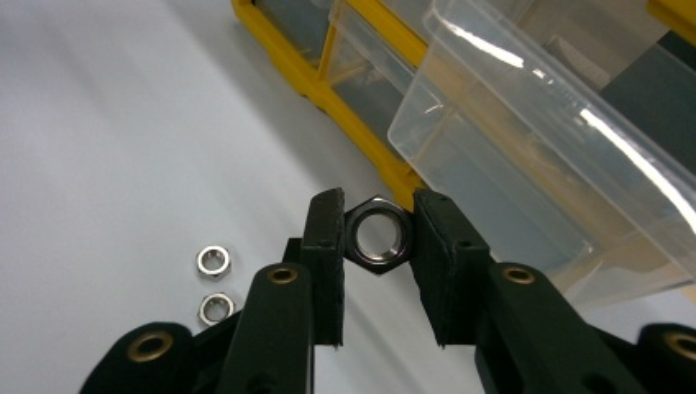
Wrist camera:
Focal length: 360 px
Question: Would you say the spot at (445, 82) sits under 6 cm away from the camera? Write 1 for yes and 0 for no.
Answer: 0

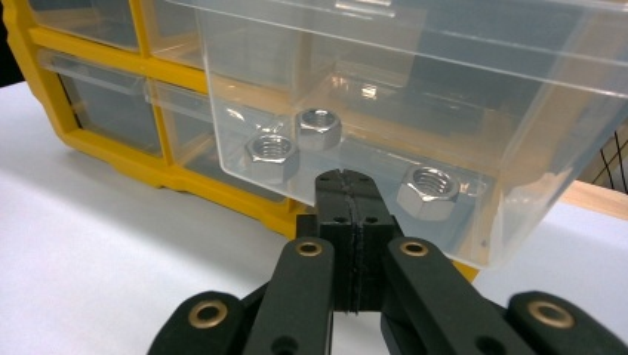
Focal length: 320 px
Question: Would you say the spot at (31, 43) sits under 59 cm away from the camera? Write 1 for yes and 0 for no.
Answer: 1

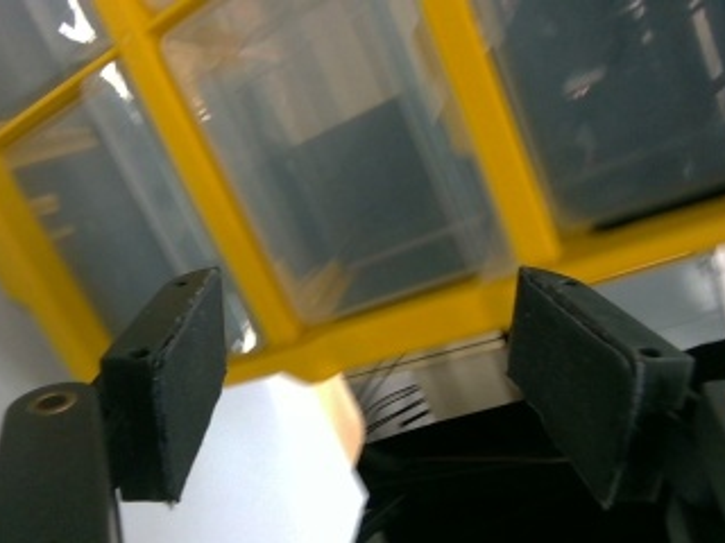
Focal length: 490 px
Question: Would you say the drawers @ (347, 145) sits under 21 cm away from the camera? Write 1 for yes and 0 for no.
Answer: 1

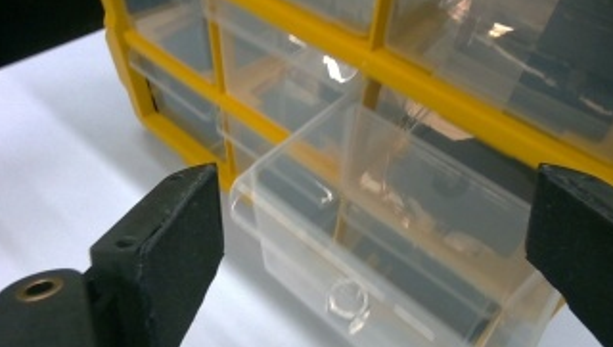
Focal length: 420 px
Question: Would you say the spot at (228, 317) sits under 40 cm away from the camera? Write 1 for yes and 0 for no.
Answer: 1

